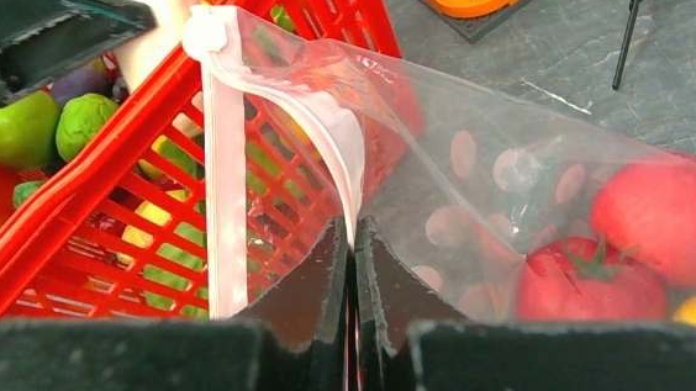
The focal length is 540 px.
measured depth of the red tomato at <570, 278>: 12.4 in
